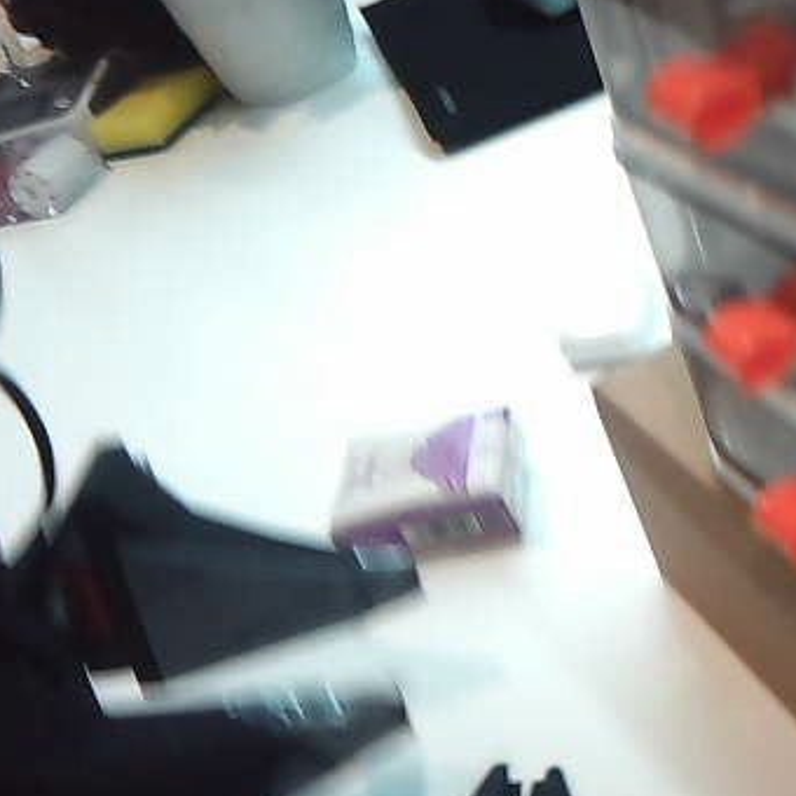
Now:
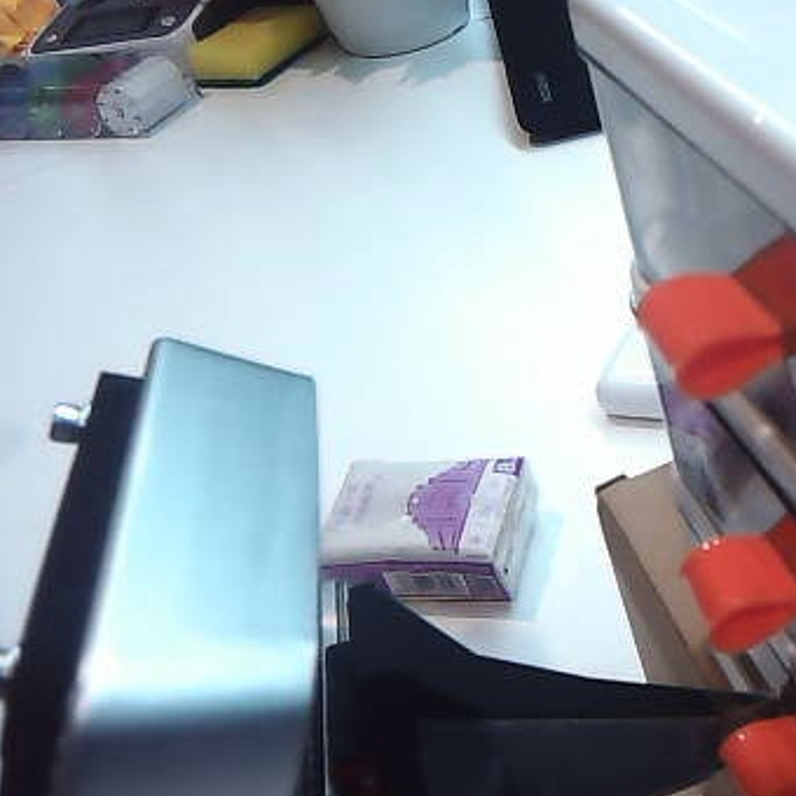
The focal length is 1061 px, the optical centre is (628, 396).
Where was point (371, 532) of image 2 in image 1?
[382, 493]
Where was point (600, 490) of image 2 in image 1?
[595, 392]
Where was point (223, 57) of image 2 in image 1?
[124, 128]
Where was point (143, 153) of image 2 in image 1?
[64, 229]
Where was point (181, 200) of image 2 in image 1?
[113, 263]
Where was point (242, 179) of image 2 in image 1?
[169, 234]
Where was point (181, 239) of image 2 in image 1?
[123, 297]
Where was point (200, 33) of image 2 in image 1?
[96, 110]
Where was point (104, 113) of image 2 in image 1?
[17, 197]
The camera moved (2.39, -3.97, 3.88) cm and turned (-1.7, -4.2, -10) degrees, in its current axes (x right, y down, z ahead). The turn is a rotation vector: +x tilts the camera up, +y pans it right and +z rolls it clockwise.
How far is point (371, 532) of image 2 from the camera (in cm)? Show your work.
In image 1: (382, 493)
Lens distortion: small
Corrected for the turn = (382, 493) rotated by (1.7, 4.2, 10) degrees = (453, 424)
Shift in y = 424 - 532 = -108 px
Pixels from centre = 424 - 396 = 28 px
Depth = (focal length * move down - pixels from centre * move ahead) / shift = (1061 * (-3.97) - 28 * 3.88) / (-108) = (-4212.17 - 108.64) / (-108) = -4320.81 / (-108) = 40.0 cm
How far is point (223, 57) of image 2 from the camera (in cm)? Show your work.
In image 1: (124, 128)
Lens distortion: small
Corrected for the turn = (124, 128) rotated by (1.7, 4.2, 10) degrees = (267, 28)
Shift in x = 267 - 223 = 44 px
Pixels from centre = 267 - 628 = -361 px
Depth = (focal length * move right - pixels from centre * move ahead) / shift = (1061 * 2.39 - (-361) * 3.88) / 44 = (2535.79 - (-1400.68)) / 44 = 3936.47 / 44 = 89.5 cm
